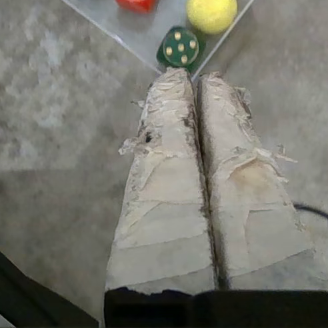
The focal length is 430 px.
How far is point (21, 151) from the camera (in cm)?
59.4
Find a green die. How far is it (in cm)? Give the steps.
Position in the image: (181, 48)
Opposite edges: (161, 41), (199, 56)
Apparent size = √((199 − 161)² + (56 − 41)²) = 41 px
Real size ≈ 5.0 cm
Depth = focal length × real size / apparent size = 430 × 5.0 / 41 = 52.4 cm
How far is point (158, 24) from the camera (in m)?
0.590
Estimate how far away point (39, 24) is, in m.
0.604
